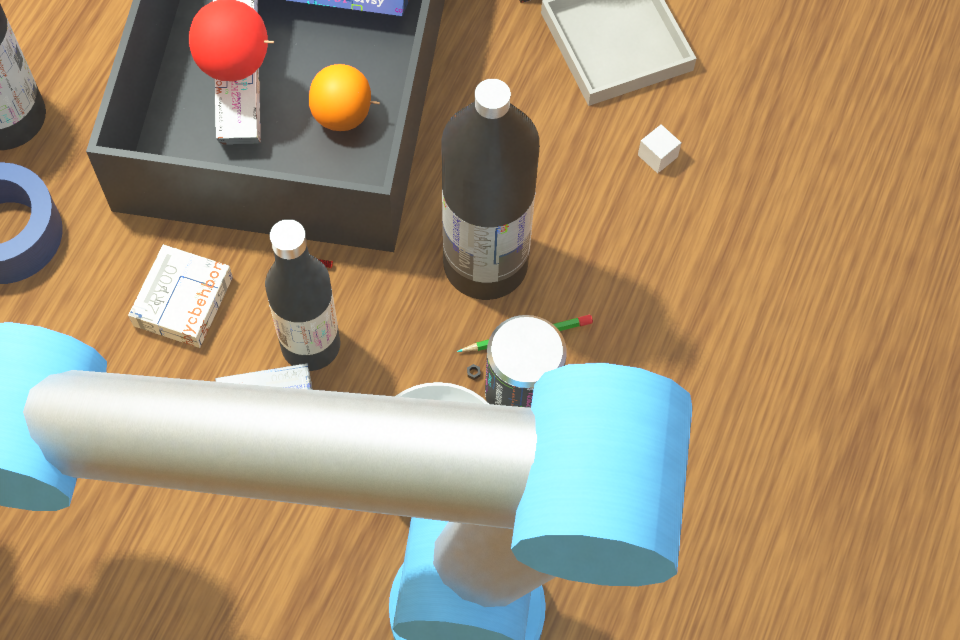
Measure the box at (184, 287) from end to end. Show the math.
Real size ≈ 8.9 cm
Edge pixels: (162, 335), (199, 256)
Size in pixels = √((199 − 162)² + (335 − 256)²) = 87 px
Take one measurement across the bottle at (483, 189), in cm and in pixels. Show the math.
Real size ≈ 8.5 cm
Edge pixels: (442, 189), (535, 189)
Size in pixels = 535 − 442 = 93 px
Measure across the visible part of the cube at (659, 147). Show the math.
Real size ≈ 3.9 cm
Edge pixels: (646, 161), (672, 135)
Size in pixels = √((672 − 646)² + (161 − 135)²) = 37 px
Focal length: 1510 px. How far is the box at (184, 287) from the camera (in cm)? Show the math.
Depth = focal length × real size ÷ size in pixels = 1510 × 8.9 ÷ 87 = 154.5 cm
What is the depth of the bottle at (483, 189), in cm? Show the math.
Depth = focal length × real size ÷ size in pixels = 1510 × 8.5 ÷ 93 = 138.0 cm
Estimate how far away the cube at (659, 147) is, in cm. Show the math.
Depth = focal length × real size ÷ size in pixels = 1510 × 3.9 ÷ 37 = 159.2 cm
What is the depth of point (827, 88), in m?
1.653
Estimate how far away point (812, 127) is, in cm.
163.2
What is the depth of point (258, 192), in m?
1.487
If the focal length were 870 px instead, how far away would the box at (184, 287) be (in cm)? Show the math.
Depth = focal length × real size ÷ size in pixels = 870 × 8.9 ÷ 87 = 89.0 cm
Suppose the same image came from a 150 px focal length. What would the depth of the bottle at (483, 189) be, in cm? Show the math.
Depth = focal length × real size ÷ size in pixels = 150 × 8.5 ÷ 93 = 13.7 cm
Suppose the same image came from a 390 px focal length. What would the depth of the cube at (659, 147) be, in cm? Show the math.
Depth = focal length × real size ÷ size in pixels = 390 × 3.9 ÷ 37 = 41.1 cm
